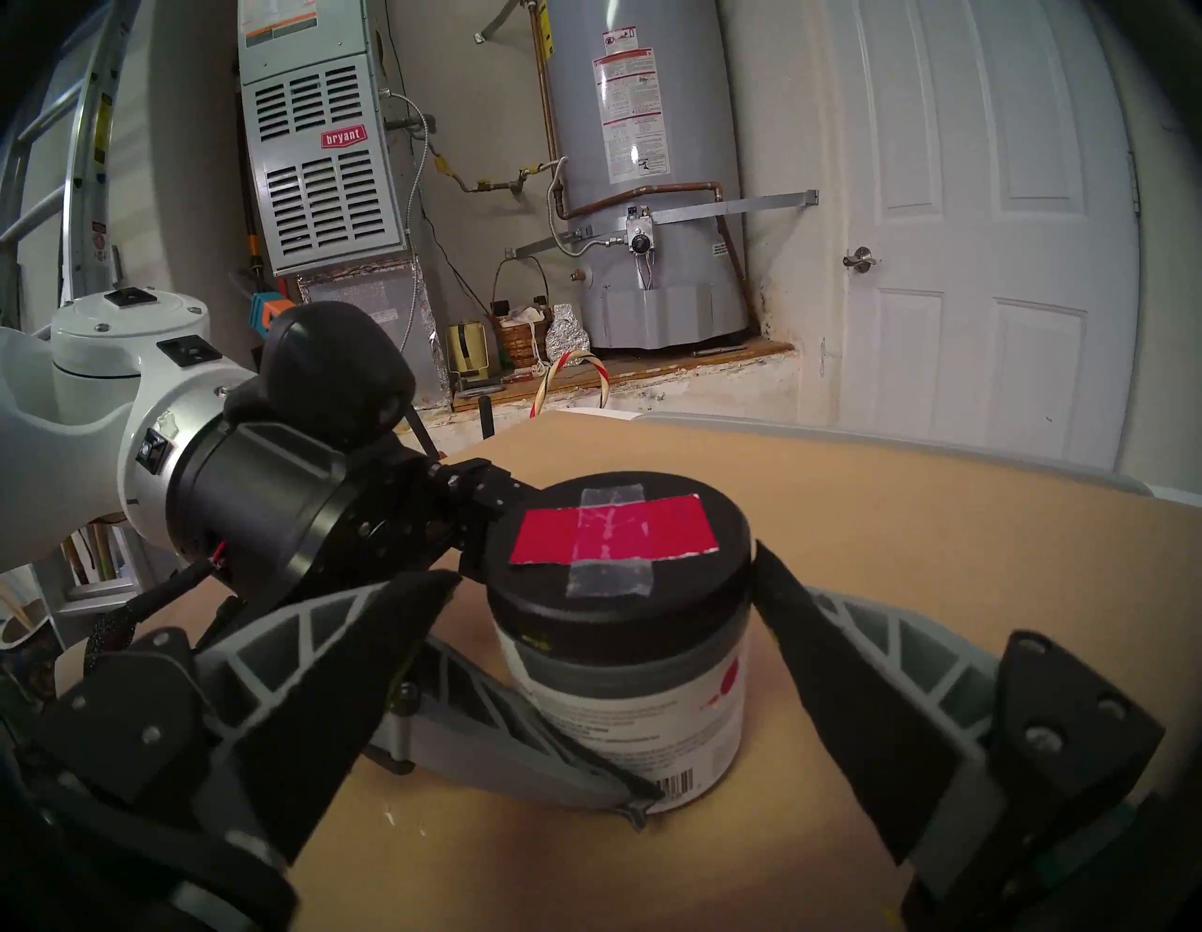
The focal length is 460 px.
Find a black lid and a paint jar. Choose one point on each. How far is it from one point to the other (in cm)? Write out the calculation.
Black lid: pixel (698, 590), depth ≈ 10.1 cm
Paint jar: pixel (620, 574), depth ≈ 10.8 cm
Difference across the image ≈ 1.7 cm
Depth difference = 10.8 - 10.1 = 0.7 cm
Total distance = √(difference across the image² + depth difference²) = √(1.7² + 0.7²) = 1.8 cm
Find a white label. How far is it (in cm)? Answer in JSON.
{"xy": [627, 79], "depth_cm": 123.1}
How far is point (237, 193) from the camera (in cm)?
131.5
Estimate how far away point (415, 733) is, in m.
0.104
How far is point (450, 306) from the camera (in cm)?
172.4
